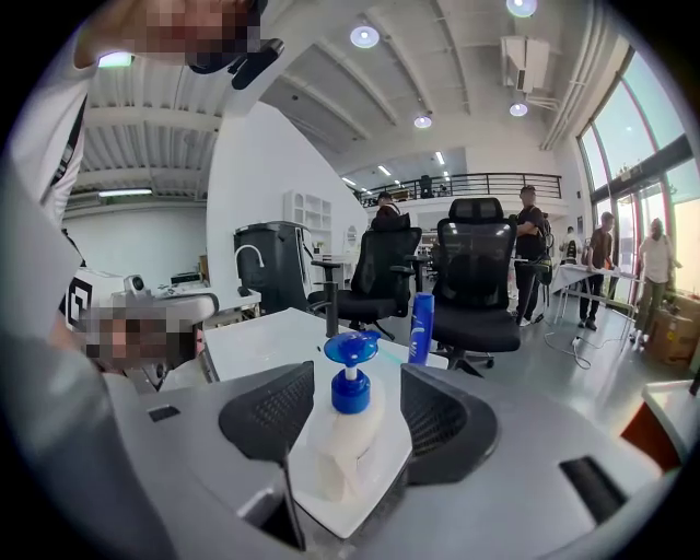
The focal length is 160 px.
How far away does the spot at pixel (373,242) sit from the point where this was shot?
A: 4 feet
B: 2 feet
A

Can you tell how far the spot at pixel (459,188) is from the camera?
A: 45 feet
B: 26 feet
C: 15 feet
C

Please determine whether the spot at pixel (259,240) is closer to the camera than the spot at pixel (486,167).
A: No
B: Yes
B

What depth would a depth sensor at the camera report for the spot at pixel (287,160)?
A: 5 feet
B: 8 feet
C: 24 feet
D: 14 feet
B

How far into the scene is the spot at pixel (354,241), counting from the camera?
A: 14 feet
B: 24 feet
C: 8 feet
A

How far does the spot at pixel (376,141) lie from the point of view of this shot?
A: 29 feet
B: 49 feet
C: 80 feet
D: 18 feet
D

